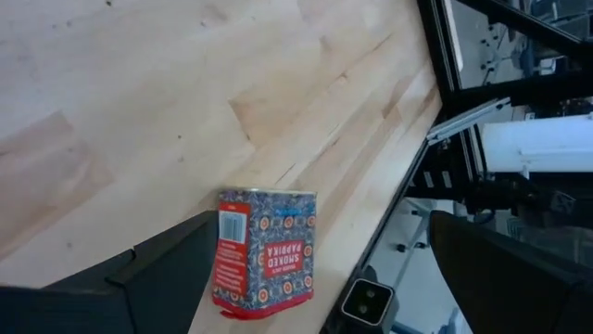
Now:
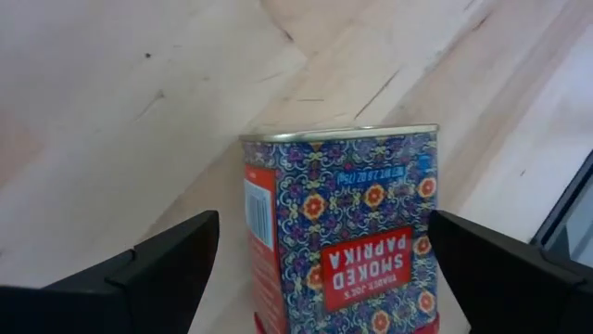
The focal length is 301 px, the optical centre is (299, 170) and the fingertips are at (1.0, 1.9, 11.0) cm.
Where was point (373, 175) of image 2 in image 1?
[289, 212]
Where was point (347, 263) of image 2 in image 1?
[275, 254]
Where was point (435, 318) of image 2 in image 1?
[312, 290]
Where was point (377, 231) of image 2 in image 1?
[288, 240]
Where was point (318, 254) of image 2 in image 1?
[263, 247]
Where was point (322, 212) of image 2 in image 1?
[267, 227]
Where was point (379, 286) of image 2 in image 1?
[287, 269]
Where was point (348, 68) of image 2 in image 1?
[273, 157]
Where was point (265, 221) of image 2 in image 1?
[240, 229]
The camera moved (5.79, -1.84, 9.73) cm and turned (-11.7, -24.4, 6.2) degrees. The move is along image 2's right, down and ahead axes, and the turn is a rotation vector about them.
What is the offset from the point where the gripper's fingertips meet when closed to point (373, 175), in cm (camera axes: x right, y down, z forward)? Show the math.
Match in image 1: (289, 212)
Lens distortion: small
Without the rotation = (289, 212) rotated by (11.7, 24.4, -6.2) degrees = (425, 144)
Parallax in x = 425 - 373 = 52 px
Pixels from centre = 425 - 299 = 126 px
Depth = (focal length * move right - pixels from centre * move ahead) / parallax = (301 * 5.79 - 126 * 9.73) / 52 = (1742.79 - 1225.98) / 52 = 516.81 / 52 = 9.9 cm
Right of the camera = (x - centre x) * depth / focal length = (373 - 299) * 9.9 / 301 = 2.4 cm
Down from the camera = (y - centre y) * depth / focal length = (175 - 170) * 9.9 / 301 = 0.2 cm
Offset = (right, down, depth) - fingertips = (2.4, 0.2, 9.9) - (1.0, 1.9, 11.0) = (1.4, -1.7, -1.1) cm
Is that point where the fingertips would close? no
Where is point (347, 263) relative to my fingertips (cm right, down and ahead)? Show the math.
Match in image 1: (275, 254)
Lens distortion: small
Without the rotation = (275, 254) rotated by (11.7, 24.4, -6.2) degrees = (413, 188)
Parallax in y = 188 - 263 = -75 px
Pixels from centre = 188 - 170 = 18 px
Depth = (focal length * move down - pixels from centre * move ahead) / parallax = (301 * (-1.84) - 18 * 9.73) / (-75) = (-553.84 - 175.14) / (-75) = -728.98 / (-75) = 9.7 cm
Right of the camera = (x - centre x) * depth / focal length = (347 - 299) * 9.7 / 301 = 1.5 cm
Down from the camera = (y - centre y) * depth / focal length = (263 - 170) * 9.7 / 301 = 3.0 cm
Offset = (right, down, depth) - fingertips = (1.5, 3.0, 9.7) - (1.0, 1.9, 11.0) = (0.5, 1.1, -1.3) cm
Is that point where the fingertips would close? yes
